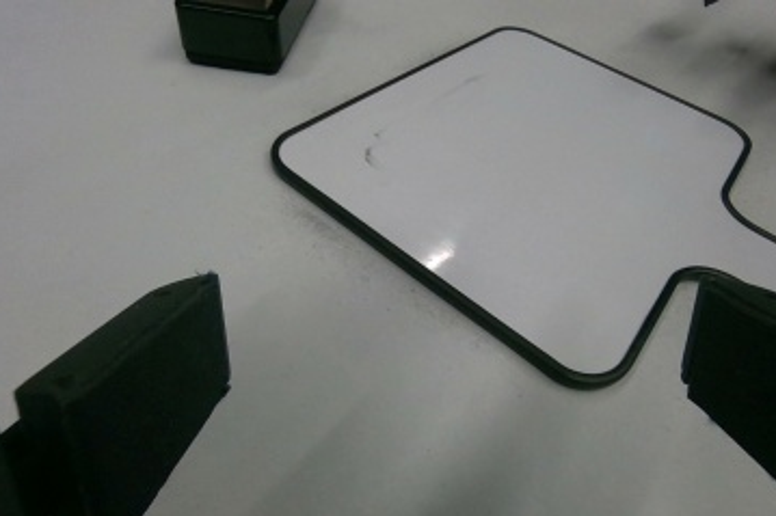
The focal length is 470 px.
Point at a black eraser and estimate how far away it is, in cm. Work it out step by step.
Pixel: (238, 33)
Edge pixels: (182, 36), (297, 36)
Apparent size = 297 - 182 = 115 px
True size: about 5.7 cm
Depth = focal length * true size / apparent size = 470 * 5.7 / 115 = 23.3 cm
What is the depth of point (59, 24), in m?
0.248
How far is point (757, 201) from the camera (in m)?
0.221
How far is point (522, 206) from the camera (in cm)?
19.3
